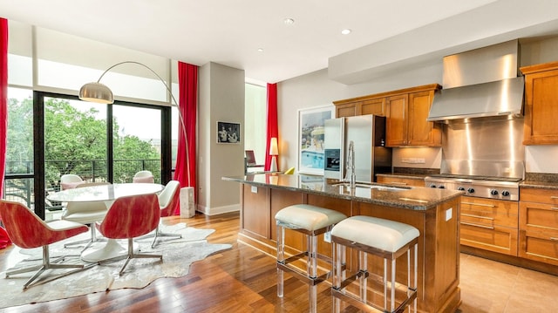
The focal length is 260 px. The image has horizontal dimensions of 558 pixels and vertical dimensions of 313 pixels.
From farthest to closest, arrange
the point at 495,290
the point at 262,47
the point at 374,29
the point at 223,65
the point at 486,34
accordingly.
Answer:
the point at 223,65
the point at 262,47
the point at 374,29
the point at 486,34
the point at 495,290

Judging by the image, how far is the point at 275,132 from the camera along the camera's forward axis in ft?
22.2

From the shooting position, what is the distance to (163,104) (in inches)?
205

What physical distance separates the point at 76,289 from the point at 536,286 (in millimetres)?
4323

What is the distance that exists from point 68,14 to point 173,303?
380 centimetres

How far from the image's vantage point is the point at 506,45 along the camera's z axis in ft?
10.5

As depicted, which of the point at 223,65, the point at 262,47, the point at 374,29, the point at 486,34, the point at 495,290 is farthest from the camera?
the point at 223,65

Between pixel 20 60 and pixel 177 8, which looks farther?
pixel 20 60

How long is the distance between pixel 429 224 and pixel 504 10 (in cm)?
283

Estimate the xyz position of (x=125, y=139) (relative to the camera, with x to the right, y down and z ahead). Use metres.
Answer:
(-2.91, -0.31, 4.85)

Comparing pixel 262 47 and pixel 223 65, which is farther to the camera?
pixel 223 65

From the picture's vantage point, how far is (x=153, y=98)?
16.8 ft

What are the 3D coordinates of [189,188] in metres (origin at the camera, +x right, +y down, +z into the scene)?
(-1.74, 0.63, 4.99)

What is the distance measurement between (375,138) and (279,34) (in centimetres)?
224

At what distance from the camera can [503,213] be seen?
2.93 meters

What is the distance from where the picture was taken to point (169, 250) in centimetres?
326

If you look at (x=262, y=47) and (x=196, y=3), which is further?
(x=262, y=47)

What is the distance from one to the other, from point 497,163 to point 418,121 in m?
1.14

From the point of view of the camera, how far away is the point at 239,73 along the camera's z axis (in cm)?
552

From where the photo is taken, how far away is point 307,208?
2289 mm

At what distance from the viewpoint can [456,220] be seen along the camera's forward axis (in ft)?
7.05

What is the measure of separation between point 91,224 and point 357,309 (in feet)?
11.5

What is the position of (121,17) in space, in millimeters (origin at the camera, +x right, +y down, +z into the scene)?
(-2103, -1852, 3428)
